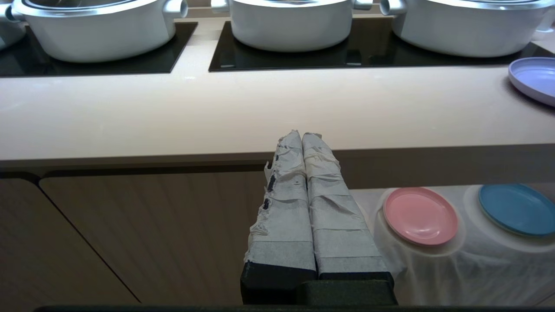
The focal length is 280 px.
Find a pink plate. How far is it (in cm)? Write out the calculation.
Pixel: (419, 216)
Opposite edges: (384, 216), (456, 216)
Apparent size = 456 − 384 = 72 px
Real size ≈ 19.8 cm
Depth = focal length × real size / apparent size = 280 × 19.8 / 72 = 77.0 cm
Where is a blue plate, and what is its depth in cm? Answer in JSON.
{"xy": [516, 208], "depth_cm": 82.4}
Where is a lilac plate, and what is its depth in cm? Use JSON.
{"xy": [536, 78], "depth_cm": 56.9}
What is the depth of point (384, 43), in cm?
72.0
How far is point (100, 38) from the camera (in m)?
0.62
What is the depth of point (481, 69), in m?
0.61
